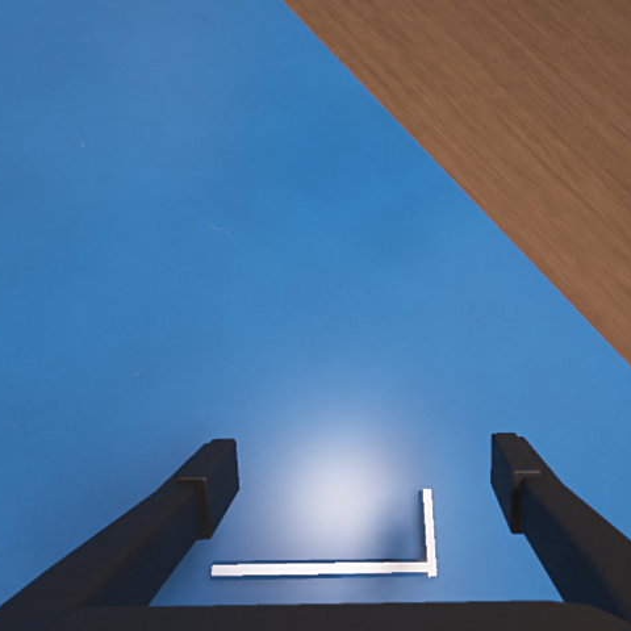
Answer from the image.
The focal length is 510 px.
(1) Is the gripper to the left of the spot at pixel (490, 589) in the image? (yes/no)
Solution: Yes
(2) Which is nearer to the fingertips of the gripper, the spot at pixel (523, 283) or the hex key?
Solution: The hex key
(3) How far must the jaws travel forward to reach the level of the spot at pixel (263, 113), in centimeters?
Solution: 17.3 centimetres
